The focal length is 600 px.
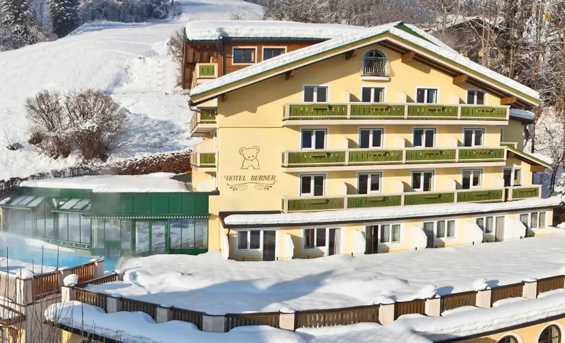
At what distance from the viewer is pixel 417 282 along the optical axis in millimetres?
22607

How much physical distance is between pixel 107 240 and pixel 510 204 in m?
21.1

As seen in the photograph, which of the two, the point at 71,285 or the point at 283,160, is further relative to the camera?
the point at 283,160

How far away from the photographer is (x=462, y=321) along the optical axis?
61.1 ft

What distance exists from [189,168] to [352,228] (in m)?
26.5

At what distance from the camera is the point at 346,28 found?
37115 millimetres

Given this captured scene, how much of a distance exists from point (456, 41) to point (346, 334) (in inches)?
1815

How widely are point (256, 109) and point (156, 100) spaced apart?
39669 mm

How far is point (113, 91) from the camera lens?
6896 centimetres

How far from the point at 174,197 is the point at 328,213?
723cm

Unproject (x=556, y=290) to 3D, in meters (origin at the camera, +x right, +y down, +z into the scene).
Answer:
(10.05, 4.37, 21.73)

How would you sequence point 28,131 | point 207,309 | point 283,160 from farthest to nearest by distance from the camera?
point 28,131 → point 283,160 → point 207,309

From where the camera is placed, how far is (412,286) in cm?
2178

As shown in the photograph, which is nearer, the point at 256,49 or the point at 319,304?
the point at 319,304

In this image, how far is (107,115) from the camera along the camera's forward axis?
5298 cm

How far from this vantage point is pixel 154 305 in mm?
18176

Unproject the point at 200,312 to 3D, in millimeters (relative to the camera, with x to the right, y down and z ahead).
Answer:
(-2431, 4170, 17607)

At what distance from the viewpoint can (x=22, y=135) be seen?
55.4m

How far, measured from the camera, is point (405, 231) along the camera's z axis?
30.1 meters

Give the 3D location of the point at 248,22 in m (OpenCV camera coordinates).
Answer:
(-1.83, -7.97, 33.46)

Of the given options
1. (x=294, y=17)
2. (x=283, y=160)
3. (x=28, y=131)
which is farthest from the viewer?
(x=294, y=17)

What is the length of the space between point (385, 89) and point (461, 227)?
8225mm

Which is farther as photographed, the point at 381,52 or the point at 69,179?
the point at 69,179
